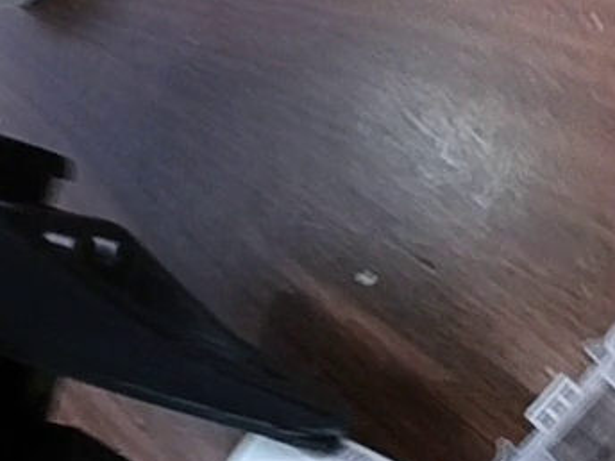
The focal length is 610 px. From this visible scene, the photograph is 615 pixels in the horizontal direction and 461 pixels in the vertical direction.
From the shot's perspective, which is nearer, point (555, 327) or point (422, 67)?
point (555, 327)

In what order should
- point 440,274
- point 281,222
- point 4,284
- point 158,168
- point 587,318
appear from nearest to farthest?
point 4,284 < point 587,318 < point 440,274 < point 281,222 < point 158,168

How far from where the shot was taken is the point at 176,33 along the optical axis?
24.8 cm

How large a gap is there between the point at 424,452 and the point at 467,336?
32 millimetres

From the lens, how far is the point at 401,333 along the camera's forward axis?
156 millimetres

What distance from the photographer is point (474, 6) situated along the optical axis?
162 millimetres

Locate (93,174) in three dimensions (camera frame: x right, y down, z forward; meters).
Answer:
(-0.097, -0.027, 0.266)

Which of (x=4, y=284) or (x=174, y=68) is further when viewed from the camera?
(x=174, y=68)

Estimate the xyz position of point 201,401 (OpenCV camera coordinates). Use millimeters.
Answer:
(-18, 29, 99)

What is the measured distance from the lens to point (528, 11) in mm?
151

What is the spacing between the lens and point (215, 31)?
0.760 feet

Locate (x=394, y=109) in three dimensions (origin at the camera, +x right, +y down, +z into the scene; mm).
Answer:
(25, -35, 171)

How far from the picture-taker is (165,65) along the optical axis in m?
0.248

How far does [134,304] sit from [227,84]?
5.35 inches

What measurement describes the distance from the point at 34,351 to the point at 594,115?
13.1 cm

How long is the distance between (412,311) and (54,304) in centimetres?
9.3

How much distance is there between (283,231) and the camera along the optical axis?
0.616 ft

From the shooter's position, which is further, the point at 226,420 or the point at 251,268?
the point at 251,268

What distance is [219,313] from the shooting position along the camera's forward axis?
0.649ft

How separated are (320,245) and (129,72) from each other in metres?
0.145

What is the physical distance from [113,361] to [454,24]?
0.427ft

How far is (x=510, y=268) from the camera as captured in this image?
5.56 inches

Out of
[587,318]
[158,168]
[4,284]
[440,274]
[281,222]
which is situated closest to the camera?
[4,284]
